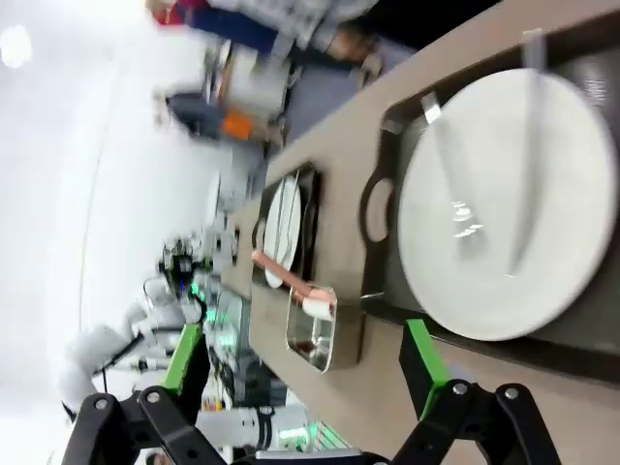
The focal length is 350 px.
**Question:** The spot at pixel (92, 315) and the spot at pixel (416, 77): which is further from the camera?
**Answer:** the spot at pixel (92, 315)

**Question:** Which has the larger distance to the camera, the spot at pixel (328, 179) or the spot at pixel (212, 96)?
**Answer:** the spot at pixel (212, 96)

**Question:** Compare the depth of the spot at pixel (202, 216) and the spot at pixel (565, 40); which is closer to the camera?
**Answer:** the spot at pixel (565, 40)

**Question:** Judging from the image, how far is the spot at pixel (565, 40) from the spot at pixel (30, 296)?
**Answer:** 5.36 m

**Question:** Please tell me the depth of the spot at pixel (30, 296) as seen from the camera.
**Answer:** 3.63 m

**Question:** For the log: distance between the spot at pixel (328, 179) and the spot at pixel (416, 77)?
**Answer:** 0.29 m

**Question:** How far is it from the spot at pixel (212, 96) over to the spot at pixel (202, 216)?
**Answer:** 1.65 m

